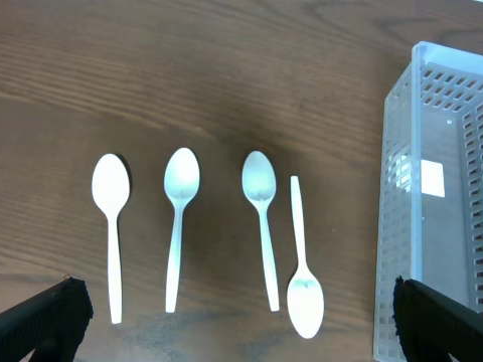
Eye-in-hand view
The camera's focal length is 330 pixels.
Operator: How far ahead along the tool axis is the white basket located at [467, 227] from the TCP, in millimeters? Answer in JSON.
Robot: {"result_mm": 241}
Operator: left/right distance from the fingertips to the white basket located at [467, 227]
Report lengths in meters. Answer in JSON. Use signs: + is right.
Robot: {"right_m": 0.264}
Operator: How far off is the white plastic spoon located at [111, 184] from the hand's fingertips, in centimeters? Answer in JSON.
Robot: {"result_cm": 28.1}
